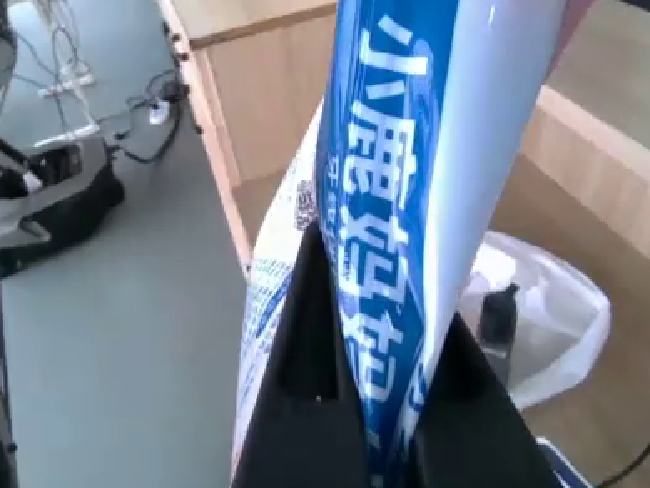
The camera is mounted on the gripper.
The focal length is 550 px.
the spot at pixel <79, 239> to the spot at pixel <79, 289> straight line (m) = 0.26
nearest to cam (the spot at pixel <117, 35>|the spot at pixel <79, 289>) = spot at pixel <79, 289>
the spot at pixel <191, 274> camera distance (m) = 1.87
range to the spot at pixel <264, 116> (m) = 0.91
the spot at pixel <79, 239> depth (m) = 2.09
the spot at pixel <35, 418> z distance from camera (m) = 1.54
